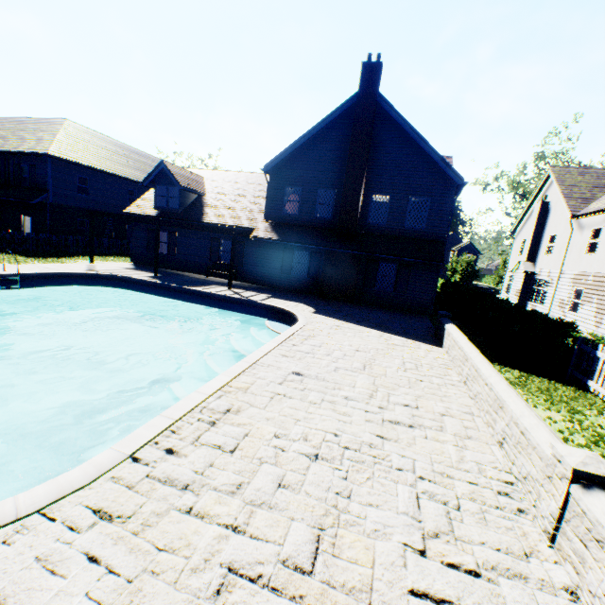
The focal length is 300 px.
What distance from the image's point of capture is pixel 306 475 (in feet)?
12.2

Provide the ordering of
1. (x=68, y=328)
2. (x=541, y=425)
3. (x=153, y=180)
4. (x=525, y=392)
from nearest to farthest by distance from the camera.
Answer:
1. (x=541, y=425)
2. (x=525, y=392)
3. (x=68, y=328)
4. (x=153, y=180)

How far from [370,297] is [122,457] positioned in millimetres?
15079

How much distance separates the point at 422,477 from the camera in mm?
3959

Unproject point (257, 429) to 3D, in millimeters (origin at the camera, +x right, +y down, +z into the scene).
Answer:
(-669, 1893, 4504)

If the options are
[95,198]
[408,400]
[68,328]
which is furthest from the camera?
[95,198]

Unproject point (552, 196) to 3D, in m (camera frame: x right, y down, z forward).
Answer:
(19.06, -8.11, 23.06)

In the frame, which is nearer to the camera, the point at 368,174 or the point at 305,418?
the point at 305,418

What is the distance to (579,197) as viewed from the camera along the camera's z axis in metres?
20.4

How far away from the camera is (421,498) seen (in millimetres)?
3607

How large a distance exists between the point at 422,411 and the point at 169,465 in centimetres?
439

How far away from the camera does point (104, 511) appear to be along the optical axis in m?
2.91

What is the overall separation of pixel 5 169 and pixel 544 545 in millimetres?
35872

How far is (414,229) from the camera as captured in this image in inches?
634

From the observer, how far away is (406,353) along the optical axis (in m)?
9.23

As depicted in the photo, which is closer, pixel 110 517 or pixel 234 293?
pixel 110 517

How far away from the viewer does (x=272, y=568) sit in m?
2.61

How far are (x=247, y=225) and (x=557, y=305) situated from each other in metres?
20.6

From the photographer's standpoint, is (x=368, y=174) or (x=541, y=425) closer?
(x=541, y=425)

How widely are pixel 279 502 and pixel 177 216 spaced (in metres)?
20.1

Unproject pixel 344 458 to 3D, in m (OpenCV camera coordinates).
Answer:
(0.57, 2.13, 4.12)

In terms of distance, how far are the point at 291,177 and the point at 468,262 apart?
37364 mm

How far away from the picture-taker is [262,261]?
741 inches
